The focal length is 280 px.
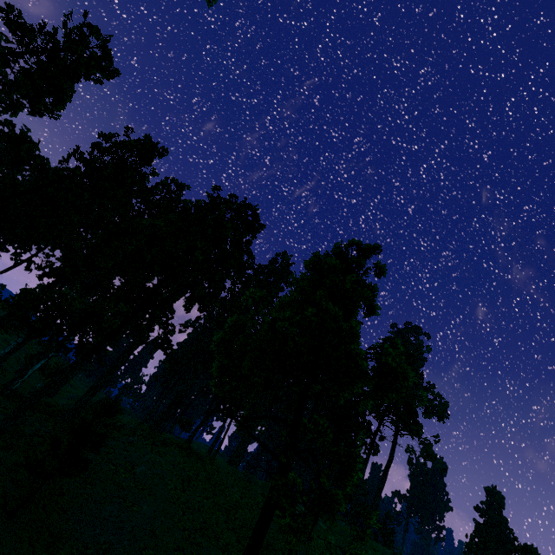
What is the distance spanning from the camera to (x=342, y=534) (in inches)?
1225

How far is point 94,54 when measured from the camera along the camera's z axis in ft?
108

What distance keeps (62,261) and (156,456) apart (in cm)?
2457

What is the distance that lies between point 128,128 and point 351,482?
130ft

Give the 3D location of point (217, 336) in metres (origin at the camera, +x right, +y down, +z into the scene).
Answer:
(-2.63, 2.59, 12.10)

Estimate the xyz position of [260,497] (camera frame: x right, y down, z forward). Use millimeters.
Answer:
(-1841, 23927, 30203)

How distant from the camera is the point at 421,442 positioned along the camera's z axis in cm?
6556

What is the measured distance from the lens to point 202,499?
78.0ft

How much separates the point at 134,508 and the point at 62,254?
2789cm

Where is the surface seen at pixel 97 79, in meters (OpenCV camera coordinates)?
(-22.43, -24.70, 34.59)

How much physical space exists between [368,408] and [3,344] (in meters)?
71.3

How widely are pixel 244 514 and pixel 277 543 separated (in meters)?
3.81

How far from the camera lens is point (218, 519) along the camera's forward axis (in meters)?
23.5

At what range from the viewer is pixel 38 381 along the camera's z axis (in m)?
51.0

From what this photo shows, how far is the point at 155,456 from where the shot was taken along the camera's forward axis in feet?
79.4

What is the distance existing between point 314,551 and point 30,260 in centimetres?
5845

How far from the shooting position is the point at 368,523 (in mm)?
7367

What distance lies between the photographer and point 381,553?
3109 cm
